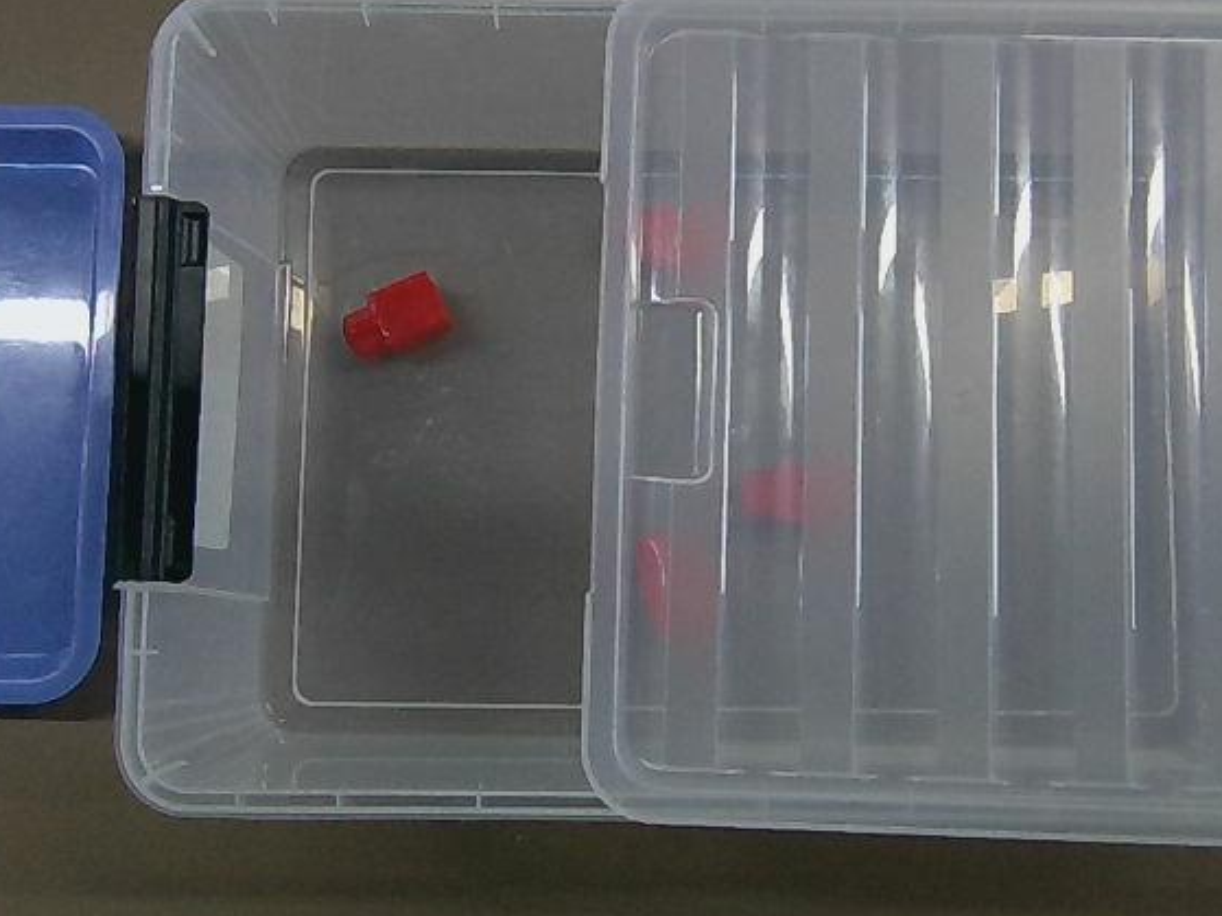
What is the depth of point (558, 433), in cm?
85.4
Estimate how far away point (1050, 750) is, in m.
0.663
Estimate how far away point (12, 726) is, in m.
0.835
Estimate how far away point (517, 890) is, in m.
0.830
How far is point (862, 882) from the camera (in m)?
0.830
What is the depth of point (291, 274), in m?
0.869
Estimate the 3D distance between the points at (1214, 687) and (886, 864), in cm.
24.1
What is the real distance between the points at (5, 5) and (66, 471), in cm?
28.2
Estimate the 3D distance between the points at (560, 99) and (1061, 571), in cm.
40.4
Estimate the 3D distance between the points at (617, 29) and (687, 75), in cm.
3.9
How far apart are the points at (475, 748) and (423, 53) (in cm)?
40.5
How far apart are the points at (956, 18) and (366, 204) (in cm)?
35.7
